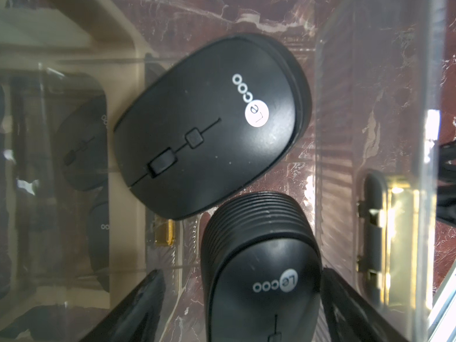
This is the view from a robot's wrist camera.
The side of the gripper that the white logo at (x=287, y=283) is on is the right.
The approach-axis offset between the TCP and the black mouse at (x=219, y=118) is 0.017 m.
